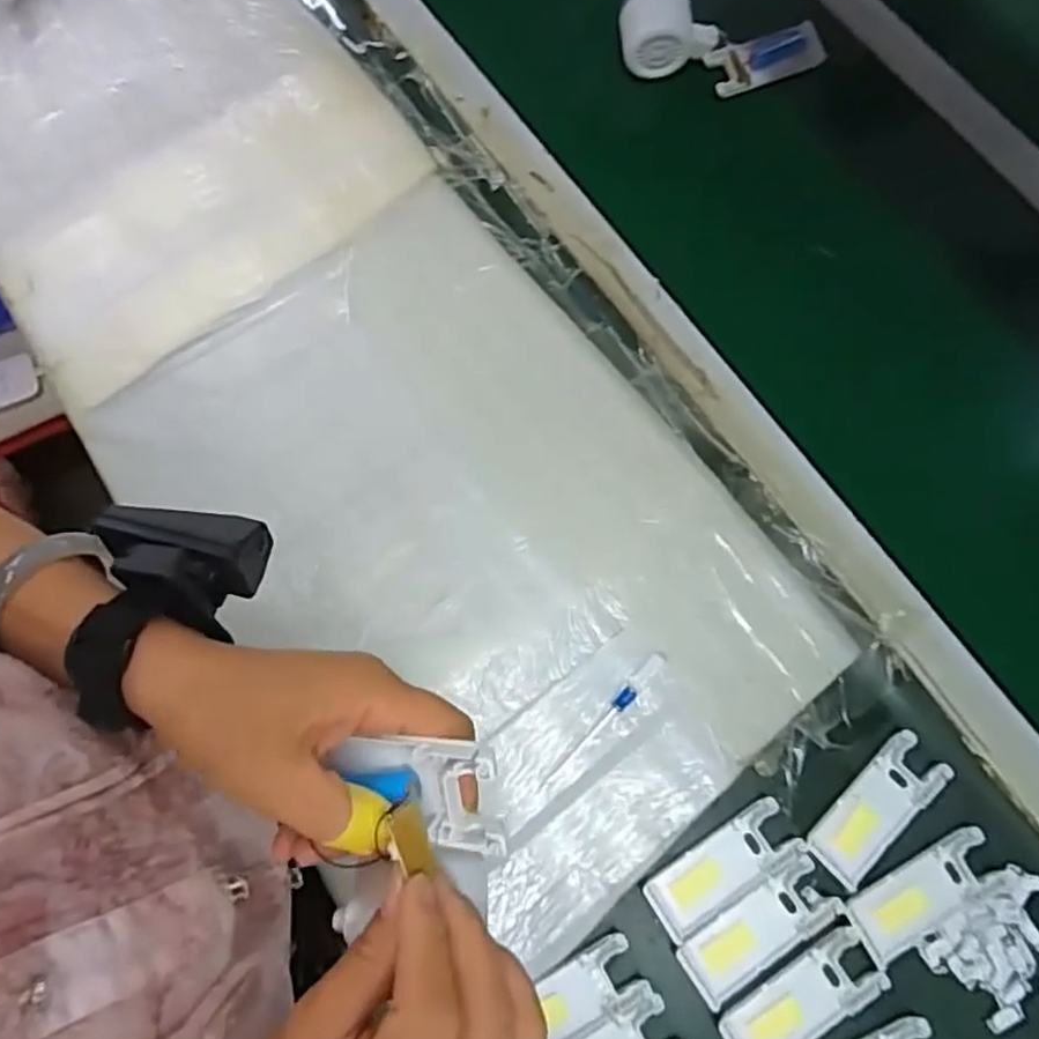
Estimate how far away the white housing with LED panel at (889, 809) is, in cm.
49.9
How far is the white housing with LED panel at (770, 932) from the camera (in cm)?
48.0
